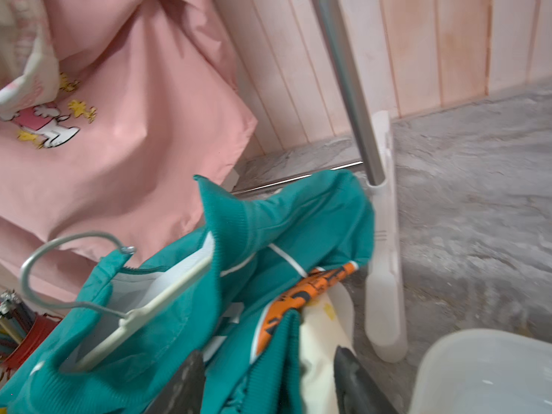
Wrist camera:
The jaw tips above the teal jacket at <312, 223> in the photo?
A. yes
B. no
B.
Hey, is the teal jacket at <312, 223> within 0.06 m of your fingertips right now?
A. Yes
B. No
B.
